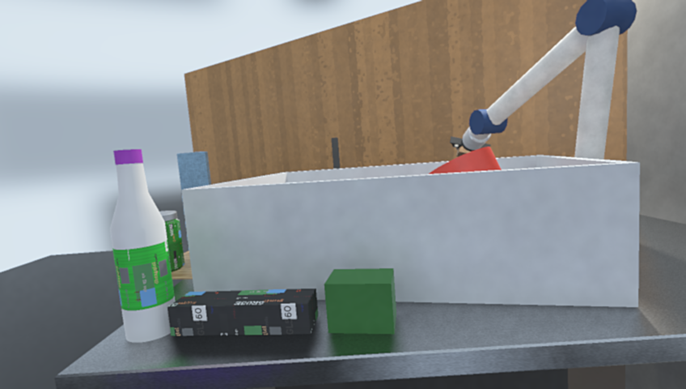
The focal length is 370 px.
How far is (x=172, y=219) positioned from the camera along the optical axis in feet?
2.38

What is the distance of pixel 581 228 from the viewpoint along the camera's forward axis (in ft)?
1.43

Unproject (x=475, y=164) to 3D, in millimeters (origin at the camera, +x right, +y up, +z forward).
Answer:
(190, 44, 527)

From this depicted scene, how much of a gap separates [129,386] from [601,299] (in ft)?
1.78

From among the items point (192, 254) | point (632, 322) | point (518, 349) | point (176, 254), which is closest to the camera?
point (518, 349)

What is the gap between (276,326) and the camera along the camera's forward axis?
434 mm

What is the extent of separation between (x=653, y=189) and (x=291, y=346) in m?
0.94

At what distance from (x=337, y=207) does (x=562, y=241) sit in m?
0.28

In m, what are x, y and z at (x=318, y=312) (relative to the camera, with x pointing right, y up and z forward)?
(-0.033, -0.157, 0.489)

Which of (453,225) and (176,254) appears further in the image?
(176,254)

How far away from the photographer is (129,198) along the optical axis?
43.7 centimetres

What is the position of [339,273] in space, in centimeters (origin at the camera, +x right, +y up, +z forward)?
(-0.5, -9.8, 45.8)

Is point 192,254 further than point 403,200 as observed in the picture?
Yes

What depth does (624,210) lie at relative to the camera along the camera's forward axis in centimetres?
42.4

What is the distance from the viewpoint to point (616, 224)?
42.7 centimetres

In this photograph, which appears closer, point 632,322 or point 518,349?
point 518,349

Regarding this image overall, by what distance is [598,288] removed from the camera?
440 mm

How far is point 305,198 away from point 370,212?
93 millimetres

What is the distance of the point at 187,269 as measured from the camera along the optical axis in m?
0.74

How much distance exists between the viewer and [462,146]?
1.23 meters

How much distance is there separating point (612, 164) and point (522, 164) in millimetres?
388

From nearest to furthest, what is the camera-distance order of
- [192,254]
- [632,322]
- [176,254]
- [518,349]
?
[518,349], [632,322], [192,254], [176,254]

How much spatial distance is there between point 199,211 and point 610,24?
2.734 feet
